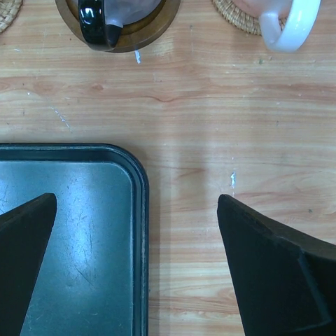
How much space is there between your fingertips and the tray near <75, 231>? Round it.
Estimated at 5 inches.

